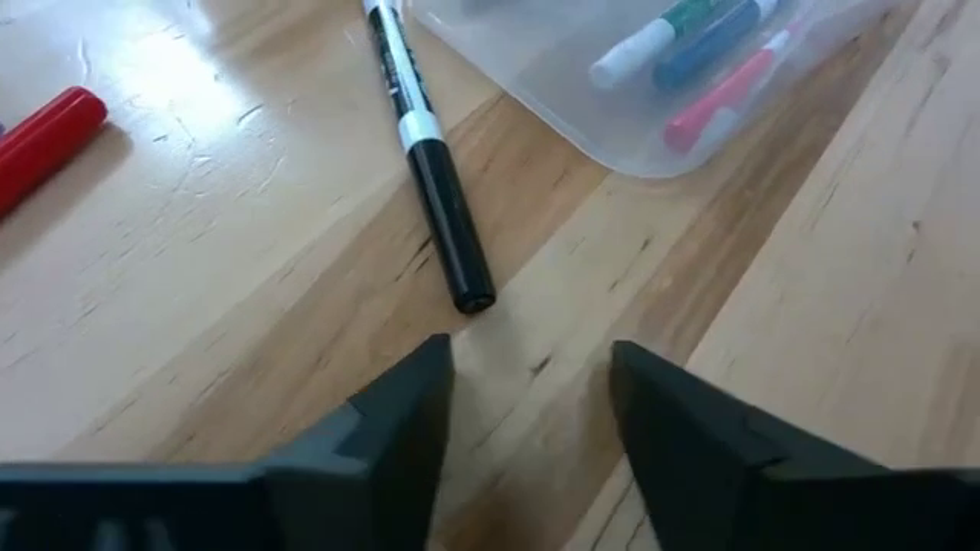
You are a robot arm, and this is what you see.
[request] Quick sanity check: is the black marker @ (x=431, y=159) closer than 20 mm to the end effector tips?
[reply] No.
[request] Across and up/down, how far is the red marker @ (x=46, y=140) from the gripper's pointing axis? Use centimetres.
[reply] 12.0 cm to the left, 4.7 cm up.
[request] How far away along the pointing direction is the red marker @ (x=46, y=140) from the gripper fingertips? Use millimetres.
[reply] 28 mm.
